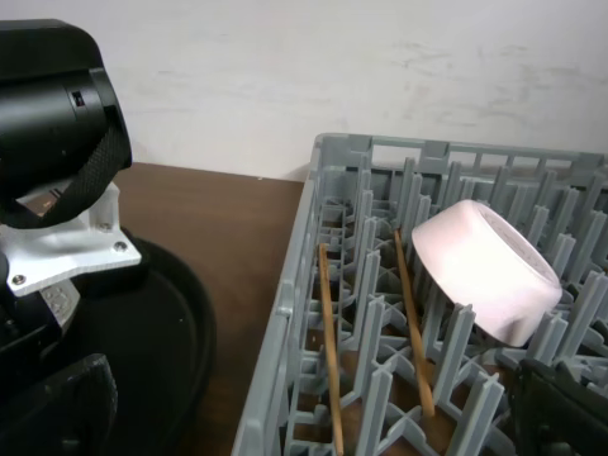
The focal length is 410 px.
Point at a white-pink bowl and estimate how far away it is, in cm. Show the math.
Position in the image: (489, 270)
Edges: (436, 217), (539, 320)
Size in pixels = √((539 - 436)² + (320 - 217)²) = 146 px
Real size ≈ 10.0 cm
Distance = focal length · real size / size in pixels = 410 · 10.0 / 146 = 28.1 cm
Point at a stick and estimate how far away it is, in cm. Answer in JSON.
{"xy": [331, 354], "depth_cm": 29.9}
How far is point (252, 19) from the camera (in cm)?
55.7
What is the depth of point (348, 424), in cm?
26.5
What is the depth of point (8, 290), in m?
0.21
